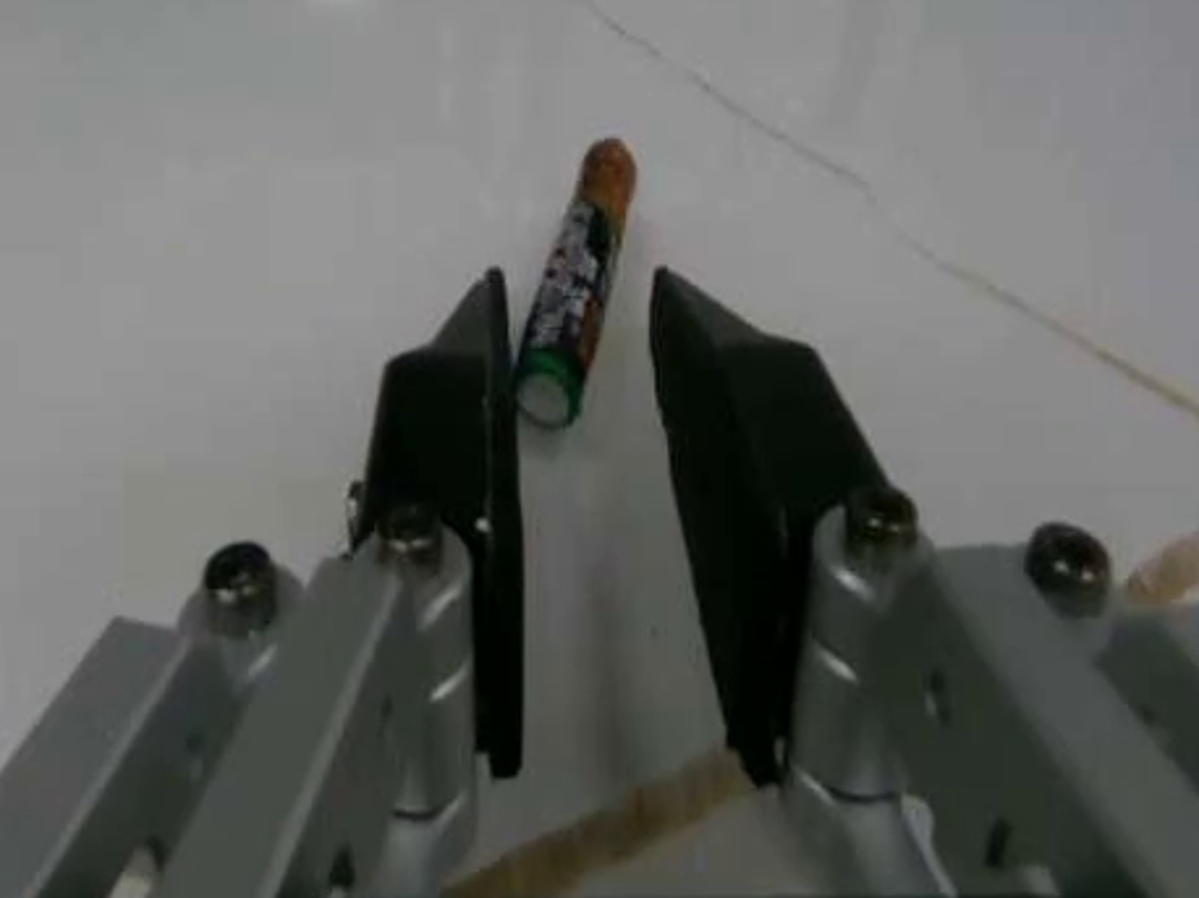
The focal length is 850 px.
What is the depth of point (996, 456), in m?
0.11
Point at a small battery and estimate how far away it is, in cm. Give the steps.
Location: (577, 281)
Edge pixels: (542, 273), (607, 291)
Apparent size = √((607 - 542)² + (291 - 273)²) = 67 px
True size ≈ 1.0 cm
Depth = focal length · true size / apparent size = 850 · 1.0 / 67 = 12.7 cm
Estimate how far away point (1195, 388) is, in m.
0.12
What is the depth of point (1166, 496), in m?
0.11
